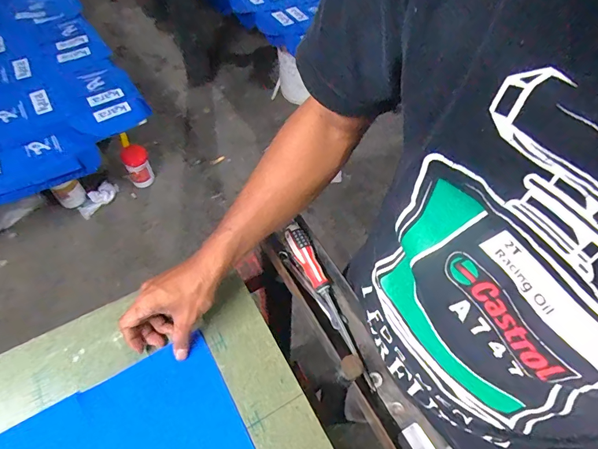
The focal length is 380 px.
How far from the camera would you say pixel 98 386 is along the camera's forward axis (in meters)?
0.450

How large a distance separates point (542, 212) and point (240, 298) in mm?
387

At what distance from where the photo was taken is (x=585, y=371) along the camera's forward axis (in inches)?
8.09

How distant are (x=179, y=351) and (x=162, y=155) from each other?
136.9 centimetres

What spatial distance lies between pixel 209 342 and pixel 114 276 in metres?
1.265

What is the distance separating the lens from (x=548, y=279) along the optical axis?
0.209 m

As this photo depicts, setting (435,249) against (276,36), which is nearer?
(435,249)

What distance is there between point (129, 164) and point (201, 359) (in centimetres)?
122.2

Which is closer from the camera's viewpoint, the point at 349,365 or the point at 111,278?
the point at 349,365

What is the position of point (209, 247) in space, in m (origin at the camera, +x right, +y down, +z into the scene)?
(-0.105, 0.027, 0.445)

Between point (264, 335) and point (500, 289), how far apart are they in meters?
0.313

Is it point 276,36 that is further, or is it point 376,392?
point 276,36

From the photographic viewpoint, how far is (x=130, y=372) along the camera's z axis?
0.460 m

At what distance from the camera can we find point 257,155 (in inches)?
75.61

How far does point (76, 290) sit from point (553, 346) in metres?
1.615

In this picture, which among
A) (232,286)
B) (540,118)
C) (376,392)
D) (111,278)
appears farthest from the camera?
(111,278)

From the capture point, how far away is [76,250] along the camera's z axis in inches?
59.29

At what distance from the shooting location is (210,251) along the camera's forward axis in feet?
1.454

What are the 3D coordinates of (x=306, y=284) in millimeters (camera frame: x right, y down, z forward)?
(11, 82, 522)

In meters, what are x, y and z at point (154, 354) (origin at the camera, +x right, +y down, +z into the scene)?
(-0.178, 0.160, 0.469)

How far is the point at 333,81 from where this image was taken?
1.128 feet

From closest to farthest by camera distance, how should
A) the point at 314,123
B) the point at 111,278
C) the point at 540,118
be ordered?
the point at 540,118, the point at 314,123, the point at 111,278

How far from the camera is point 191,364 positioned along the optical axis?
475 millimetres
